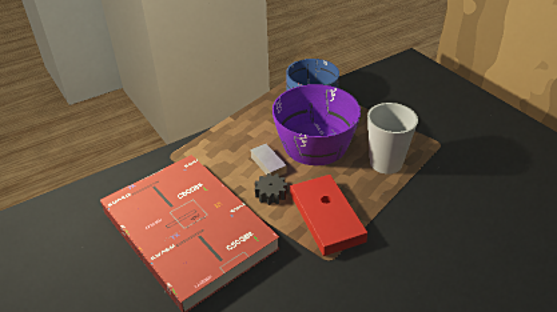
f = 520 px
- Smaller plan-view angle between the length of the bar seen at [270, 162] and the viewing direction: 30°
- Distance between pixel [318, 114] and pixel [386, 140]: 18.7 cm
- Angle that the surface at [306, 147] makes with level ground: 77°
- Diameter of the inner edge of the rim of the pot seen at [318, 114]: 14.7 cm
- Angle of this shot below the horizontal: 42°
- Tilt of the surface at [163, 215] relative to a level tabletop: 0°
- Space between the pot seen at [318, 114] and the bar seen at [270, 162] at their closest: 2.1 cm
